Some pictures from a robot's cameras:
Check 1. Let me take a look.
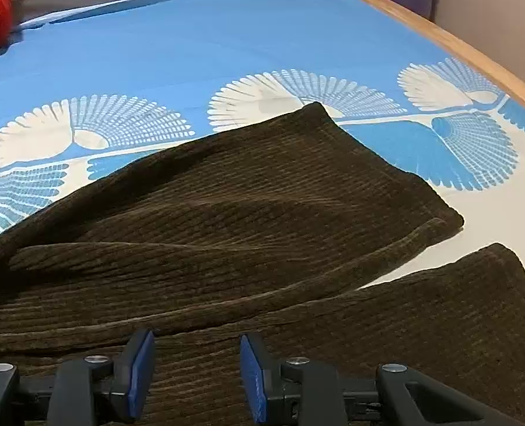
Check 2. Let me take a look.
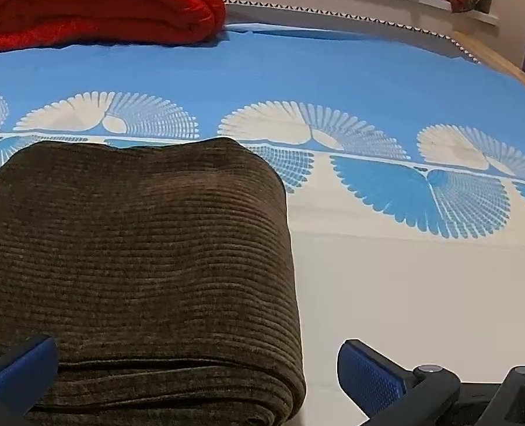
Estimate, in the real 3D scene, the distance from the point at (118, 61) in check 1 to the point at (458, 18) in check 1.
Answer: 1002 mm
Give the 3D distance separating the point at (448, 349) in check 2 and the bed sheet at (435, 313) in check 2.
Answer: 41 mm
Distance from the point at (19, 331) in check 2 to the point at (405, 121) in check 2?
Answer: 663 mm
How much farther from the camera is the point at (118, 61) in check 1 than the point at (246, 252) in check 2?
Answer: 368 mm
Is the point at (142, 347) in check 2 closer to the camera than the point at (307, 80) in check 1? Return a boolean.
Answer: True
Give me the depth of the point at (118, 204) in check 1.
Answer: 366 mm
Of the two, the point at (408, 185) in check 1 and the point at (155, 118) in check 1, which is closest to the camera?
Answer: The point at (408, 185) in check 1
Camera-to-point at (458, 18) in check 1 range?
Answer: 1114 mm
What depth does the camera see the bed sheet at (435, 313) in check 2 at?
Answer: 374 mm
